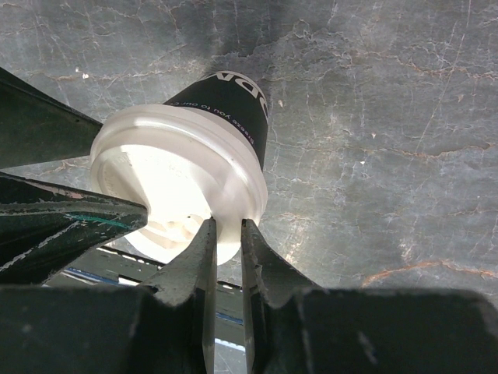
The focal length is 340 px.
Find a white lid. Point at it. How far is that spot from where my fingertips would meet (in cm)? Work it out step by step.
Where the fingertips would meet: pixel (229, 226), depth ≈ 15.0 cm
White lid: pixel (176, 164), depth ≈ 13.5 cm
Ahead = object depth - fingertip depth = 13.5 - 15.0 = -1.5 cm
Right of the fingertips ≈ -2.1 cm
Down from the fingertips ≈ -2.6 cm
Total distance = √(ahead² + right² + down²) = √((-1.5)² + (-2.1)² + (-2.6)²) = 3.7 cm
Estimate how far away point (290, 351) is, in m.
0.040
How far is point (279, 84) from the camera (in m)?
0.244
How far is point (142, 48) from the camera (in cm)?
25.2
